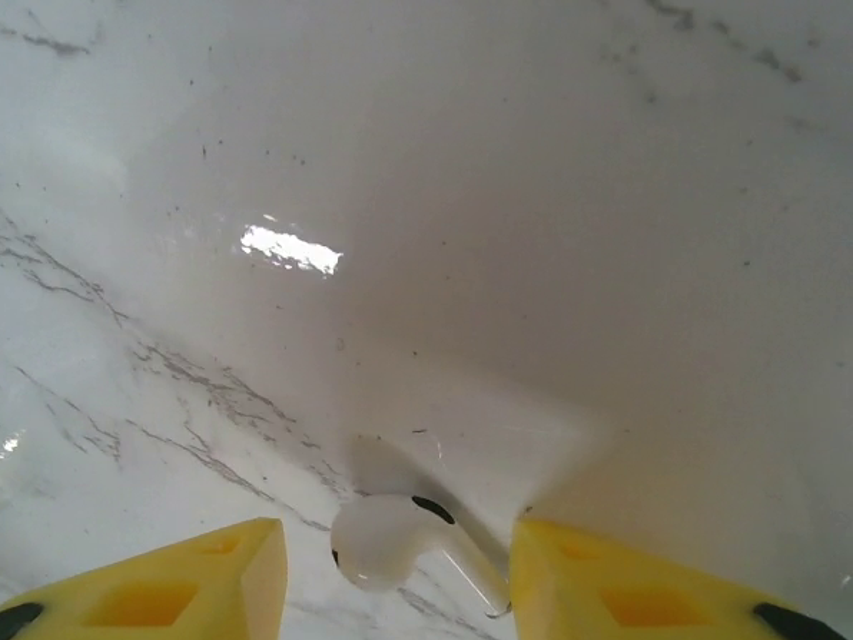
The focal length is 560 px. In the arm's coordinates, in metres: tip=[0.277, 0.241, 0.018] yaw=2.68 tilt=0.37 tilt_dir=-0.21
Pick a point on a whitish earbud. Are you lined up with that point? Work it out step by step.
Whitish earbud: pixel (381, 533)
Spot straight below the gripper: (403, 538)
Error right in the picture ≈ -0.002 m
Error up in the picture ≈ 0.006 m
Picture right, in the arm's axes = (cos(yaw), sin(yaw)) = (cos(2.68), sin(2.68)) = (-0.895, 0.445)
Picture up, in the arm's axes = (-sin(yaw), cos(yaw)) = (-0.445, -0.895)
Move = error right × picture right + error up × picture up = -0.002 × (-0.895, 0.445) + 0.006 × (-0.445, -0.895) = (-0.001, -0.006) m
Goal = tip + move = (0.277, 0.241) + (-0.001, -0.006) = (0.276, 0.235) m
Distance to move = √((-0.001)² + (-0.006)²) = 0.006 m
Lined up (within 0.02 m)? 0.006 < 0.02, so yes
